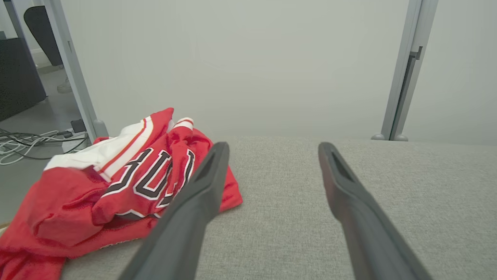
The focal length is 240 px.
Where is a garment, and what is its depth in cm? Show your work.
Position in the image: (96, 201)
Edge pixels: (47, 165), (106, 245)
Size in pixels = √((106 - 47)² + (245 - 165)²) = 99 px
Physical size ≈ 8.8 cm
Depth = focal length · physical size / size in pixels = 240 · 8.8 / 99 = 21.3 cm
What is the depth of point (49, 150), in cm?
108.3
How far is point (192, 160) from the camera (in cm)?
25.7
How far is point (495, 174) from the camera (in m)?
0.336
